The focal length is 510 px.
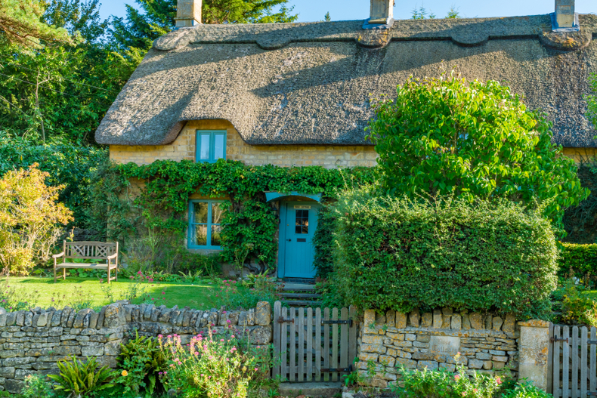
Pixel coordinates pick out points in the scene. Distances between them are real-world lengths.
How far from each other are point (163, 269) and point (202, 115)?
3.99 metres

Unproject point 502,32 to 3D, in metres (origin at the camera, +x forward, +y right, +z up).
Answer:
(14.30, 5.84, 4.76)

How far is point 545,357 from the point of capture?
6227 mm

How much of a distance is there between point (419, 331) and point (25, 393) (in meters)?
5.22

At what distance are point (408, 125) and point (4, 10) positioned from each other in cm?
1103

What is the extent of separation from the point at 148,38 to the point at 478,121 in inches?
743

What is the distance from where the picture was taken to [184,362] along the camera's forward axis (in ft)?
21.9

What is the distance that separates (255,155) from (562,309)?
26.6 feet

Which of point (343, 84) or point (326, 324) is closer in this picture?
point (326, 324)

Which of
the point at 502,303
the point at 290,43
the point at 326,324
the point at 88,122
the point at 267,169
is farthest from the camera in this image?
the point at 88,122

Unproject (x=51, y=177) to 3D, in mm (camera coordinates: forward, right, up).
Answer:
(14512, -6925, 625)

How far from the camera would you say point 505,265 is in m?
6.16

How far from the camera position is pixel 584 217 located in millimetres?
12076

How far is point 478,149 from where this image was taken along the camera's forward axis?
719 cm

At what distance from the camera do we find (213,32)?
16.2 meters

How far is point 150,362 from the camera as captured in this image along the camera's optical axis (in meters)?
7.02

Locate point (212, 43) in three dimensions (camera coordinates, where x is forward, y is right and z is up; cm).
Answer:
(1560, -264, 480)

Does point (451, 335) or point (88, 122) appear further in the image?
point (88, 122)

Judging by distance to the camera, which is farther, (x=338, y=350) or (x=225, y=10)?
(x=225, y=10)

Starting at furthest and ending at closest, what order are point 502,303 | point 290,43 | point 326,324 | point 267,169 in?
1. point 290,43
2. point 267,169
3. point 326,324
4. point 502,303

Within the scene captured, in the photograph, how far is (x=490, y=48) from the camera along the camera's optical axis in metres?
14.1

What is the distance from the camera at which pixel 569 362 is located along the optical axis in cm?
654

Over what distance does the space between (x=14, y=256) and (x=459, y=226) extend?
989 centimetres
